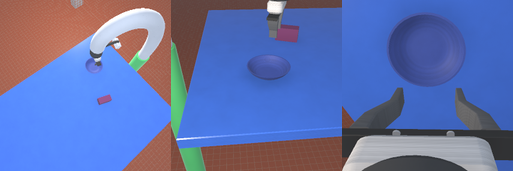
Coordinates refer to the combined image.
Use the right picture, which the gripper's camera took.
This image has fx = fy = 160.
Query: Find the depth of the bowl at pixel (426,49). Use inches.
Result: 9.7 in
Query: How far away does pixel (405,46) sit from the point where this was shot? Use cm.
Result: 24.5 cm
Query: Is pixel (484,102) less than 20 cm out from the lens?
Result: nope
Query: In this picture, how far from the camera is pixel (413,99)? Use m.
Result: 0.309 m
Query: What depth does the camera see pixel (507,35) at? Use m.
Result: 0.228 m
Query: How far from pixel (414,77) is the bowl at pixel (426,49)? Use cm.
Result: 5.0 cm
